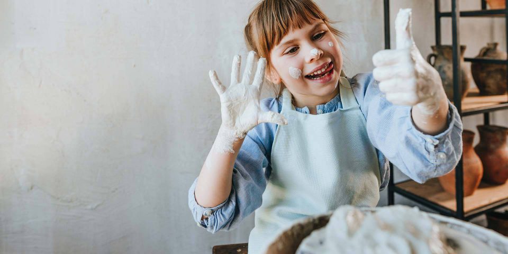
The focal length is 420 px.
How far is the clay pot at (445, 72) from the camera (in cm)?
173.8
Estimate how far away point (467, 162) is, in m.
1.717
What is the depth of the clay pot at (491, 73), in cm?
182.5
